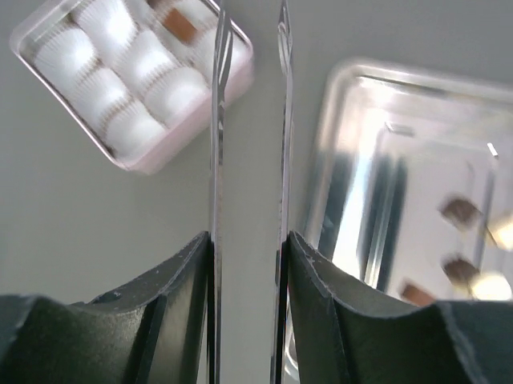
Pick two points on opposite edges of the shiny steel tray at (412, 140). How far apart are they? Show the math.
True size ≈ 23.7 cm
Edge pixels: (408, 68), (408, 281)
Size in the image = 281 - 68 = 213 px
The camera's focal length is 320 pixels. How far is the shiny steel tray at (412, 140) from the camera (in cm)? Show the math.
Depth = focal length * true size / size in the image = 320 * 23.7 / 213 = 35.6 cm
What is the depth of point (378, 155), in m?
0.35
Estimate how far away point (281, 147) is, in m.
0.35
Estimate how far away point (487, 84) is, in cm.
35.0
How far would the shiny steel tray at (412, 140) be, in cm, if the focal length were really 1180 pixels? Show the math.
Depth = focal length * true size / size in the image = 1180 * 23.7 / 213 = 131.3 cm
